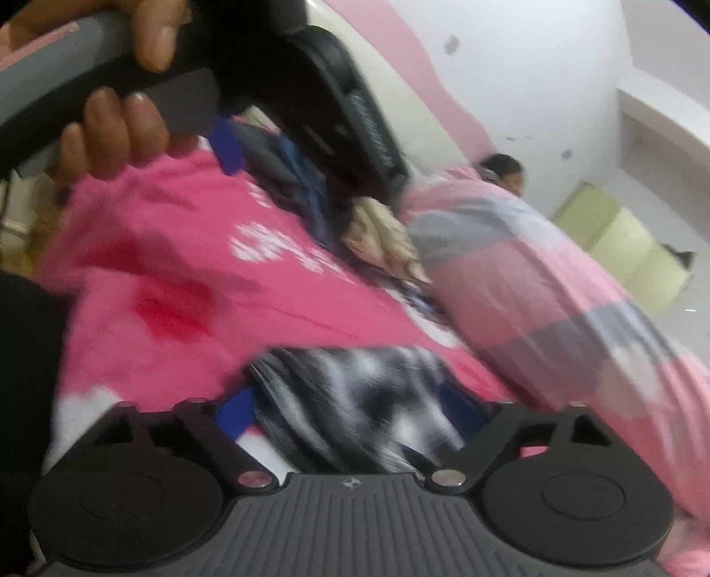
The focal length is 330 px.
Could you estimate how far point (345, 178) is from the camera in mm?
177

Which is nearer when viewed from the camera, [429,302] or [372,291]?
[372,291]

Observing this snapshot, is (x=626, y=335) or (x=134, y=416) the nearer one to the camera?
(x=134, y=416)

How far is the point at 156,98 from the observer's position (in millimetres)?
106

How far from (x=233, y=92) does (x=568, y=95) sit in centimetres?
199.8

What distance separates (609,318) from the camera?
42.9cm

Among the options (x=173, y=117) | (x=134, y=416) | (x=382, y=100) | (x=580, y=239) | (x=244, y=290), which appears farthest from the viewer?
(x=580, y=239)

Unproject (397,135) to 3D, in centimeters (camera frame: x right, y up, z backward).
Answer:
(17.0, 54.8, -100.4)

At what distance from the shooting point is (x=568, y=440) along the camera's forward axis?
61mm

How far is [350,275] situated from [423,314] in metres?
0.192

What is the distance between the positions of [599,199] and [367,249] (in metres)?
2.288

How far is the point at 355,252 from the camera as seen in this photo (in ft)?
1.417

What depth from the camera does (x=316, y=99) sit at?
0.430 ft

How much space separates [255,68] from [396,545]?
6.90 inches

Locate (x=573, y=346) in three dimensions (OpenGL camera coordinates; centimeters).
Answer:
(37.0, -7.5, -44.7)

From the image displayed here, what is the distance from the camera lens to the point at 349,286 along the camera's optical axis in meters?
0.356

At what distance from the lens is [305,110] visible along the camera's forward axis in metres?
0.140

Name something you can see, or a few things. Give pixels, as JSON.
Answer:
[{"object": "checked garment", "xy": [355, 408]}]
